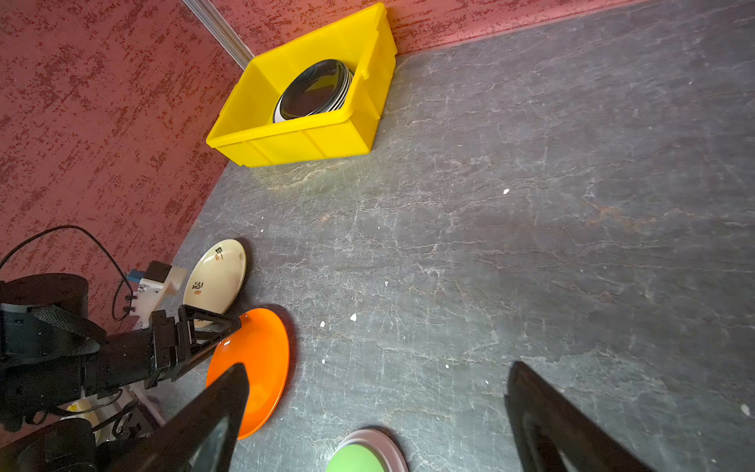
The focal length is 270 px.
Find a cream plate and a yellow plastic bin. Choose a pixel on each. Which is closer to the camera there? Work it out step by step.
Cream plate: at (216, 274), depth ~ 50.3 cm
Yellow plastic bin: at (302, 138), depth ~ 45.3 cm
Compare the depths: 45.3 < 50.3
Answer: yellow plastic bin
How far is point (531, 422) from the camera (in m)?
0.075
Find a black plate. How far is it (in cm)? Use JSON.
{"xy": [316, 85], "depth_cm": 52.6}
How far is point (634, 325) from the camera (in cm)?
22.5
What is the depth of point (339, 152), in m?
0.471
